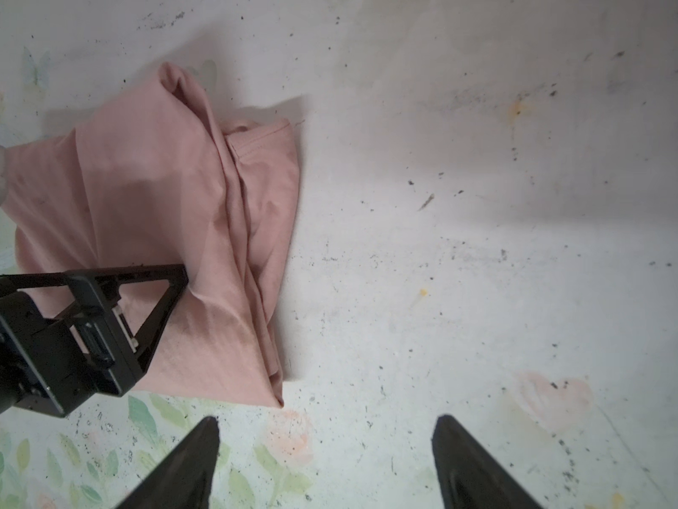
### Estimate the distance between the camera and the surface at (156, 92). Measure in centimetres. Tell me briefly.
Around 18.8 centimeters.

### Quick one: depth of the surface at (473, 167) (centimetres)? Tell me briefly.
The depth is 16.2 centimeters.

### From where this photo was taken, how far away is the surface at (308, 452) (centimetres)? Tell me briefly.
21.0 centimeters.

